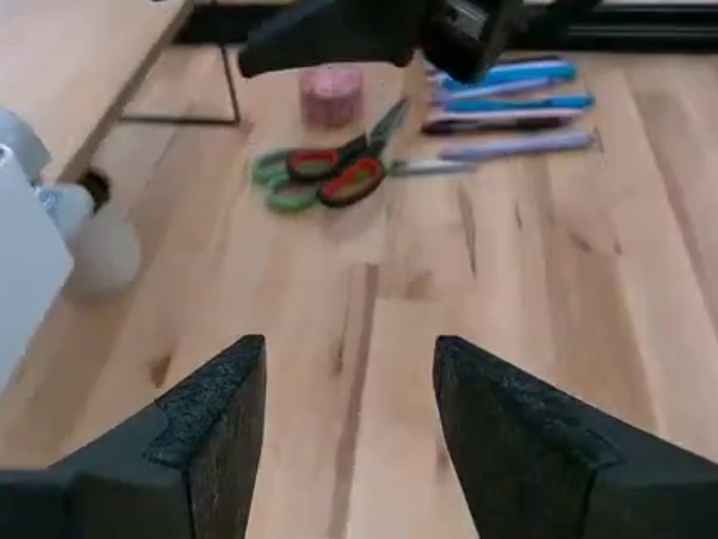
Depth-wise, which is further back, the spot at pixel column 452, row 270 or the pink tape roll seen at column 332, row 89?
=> the pink tape roll seen at column 332, row 89
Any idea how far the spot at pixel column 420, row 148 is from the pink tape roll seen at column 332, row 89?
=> 9.9cm
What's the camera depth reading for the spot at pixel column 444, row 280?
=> 40.6cm
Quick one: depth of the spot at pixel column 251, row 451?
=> 9.0cm
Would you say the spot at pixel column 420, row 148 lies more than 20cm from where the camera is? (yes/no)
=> yes
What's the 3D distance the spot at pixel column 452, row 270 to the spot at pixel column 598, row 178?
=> 16.5cm
